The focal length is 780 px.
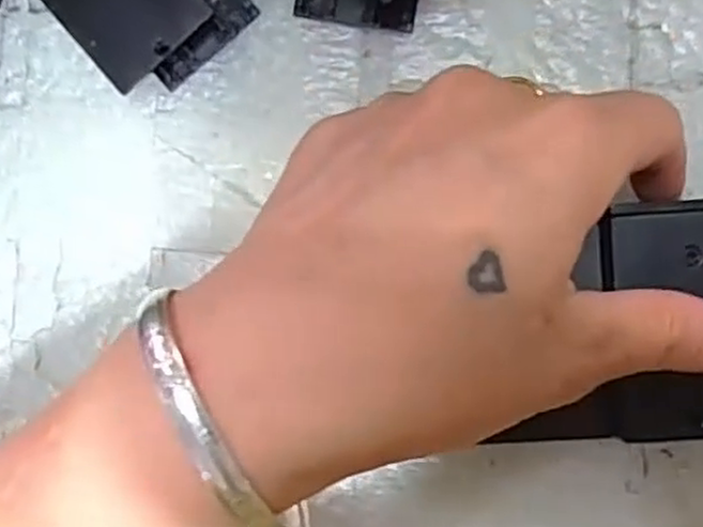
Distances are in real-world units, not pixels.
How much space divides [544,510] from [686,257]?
8.2cm

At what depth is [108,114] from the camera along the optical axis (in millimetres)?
239

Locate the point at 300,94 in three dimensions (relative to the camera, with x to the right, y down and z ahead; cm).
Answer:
(-1.5, -5.0, 23.6)

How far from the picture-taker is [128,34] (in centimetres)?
23.2

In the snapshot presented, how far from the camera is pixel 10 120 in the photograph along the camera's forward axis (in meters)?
0.242

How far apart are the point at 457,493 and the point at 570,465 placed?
0.110ft

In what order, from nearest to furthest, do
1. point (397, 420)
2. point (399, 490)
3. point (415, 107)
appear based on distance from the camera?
point (397, 420), point (415, 107), point (399, 490)

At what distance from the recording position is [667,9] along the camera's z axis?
0.749ft

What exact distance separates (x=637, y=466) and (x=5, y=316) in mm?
193

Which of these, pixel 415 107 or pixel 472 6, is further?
pixel 472 6

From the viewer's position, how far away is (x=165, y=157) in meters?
0.236

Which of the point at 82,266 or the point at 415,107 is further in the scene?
the point at 82,266

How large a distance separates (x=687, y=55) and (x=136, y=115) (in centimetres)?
16.3

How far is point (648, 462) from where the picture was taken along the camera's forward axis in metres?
0.218

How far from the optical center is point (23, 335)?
24.1 centimetres

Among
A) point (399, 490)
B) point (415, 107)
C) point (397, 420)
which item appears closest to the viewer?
point (397, 420)

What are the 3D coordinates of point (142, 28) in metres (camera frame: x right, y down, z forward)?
(-0.061, -0.068, 0.231)

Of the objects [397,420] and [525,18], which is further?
[525,18]

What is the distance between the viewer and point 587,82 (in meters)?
0.228

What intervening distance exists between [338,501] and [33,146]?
140mm

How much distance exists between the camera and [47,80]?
0.243 meters

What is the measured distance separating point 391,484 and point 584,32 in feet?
0.468

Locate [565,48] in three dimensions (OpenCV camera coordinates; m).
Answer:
(0.062, -0.062, 0.229)
